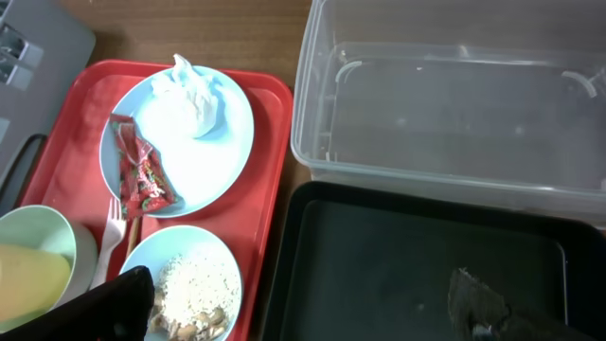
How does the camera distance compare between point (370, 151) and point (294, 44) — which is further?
point (294, 44)

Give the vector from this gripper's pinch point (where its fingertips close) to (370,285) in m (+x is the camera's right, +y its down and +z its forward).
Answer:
(0.068, 0.076, 0.200)

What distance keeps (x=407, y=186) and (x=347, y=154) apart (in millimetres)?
98

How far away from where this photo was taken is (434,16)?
30.0cm

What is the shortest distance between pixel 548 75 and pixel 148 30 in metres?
0.51

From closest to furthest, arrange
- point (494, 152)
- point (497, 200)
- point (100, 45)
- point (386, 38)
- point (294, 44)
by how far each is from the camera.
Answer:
point (497, 200) < point (494, 152) < point (386, 38) < point (294, 44) < point (100, 45)

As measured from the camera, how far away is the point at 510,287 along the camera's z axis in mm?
279

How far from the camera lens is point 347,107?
351 mm

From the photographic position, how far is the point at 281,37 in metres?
0.40

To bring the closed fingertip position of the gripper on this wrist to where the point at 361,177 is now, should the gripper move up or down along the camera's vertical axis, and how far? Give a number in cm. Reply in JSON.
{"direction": "up", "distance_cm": 2.9}

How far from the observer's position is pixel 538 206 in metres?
0.26

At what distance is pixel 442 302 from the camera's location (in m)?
0.28

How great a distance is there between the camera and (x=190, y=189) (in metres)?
0.34

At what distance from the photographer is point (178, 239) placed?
0.30 meters

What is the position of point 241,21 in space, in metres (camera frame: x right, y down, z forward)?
(-0.079, -0.201, 0.414)

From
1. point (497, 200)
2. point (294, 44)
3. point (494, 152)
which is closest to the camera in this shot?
point (497, 200)

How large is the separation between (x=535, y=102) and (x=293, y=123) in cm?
27.4

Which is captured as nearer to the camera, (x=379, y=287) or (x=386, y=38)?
(x=379, y=287)

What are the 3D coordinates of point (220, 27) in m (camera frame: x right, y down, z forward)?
(-0.109, -0.193, 0.416)

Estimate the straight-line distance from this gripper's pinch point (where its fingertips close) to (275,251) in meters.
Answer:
0.23

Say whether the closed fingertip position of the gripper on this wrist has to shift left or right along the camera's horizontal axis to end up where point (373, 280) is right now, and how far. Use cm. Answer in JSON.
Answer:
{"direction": "right", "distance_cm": 7.1}

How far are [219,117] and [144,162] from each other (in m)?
0.10

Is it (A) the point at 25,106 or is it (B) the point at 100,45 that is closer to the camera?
(A) the point at 25,106

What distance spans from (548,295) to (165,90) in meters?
0.45

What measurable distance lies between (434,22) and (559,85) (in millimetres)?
156

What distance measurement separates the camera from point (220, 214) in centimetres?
33.5

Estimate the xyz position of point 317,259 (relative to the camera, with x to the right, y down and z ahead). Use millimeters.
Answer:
(18, 89, 308)
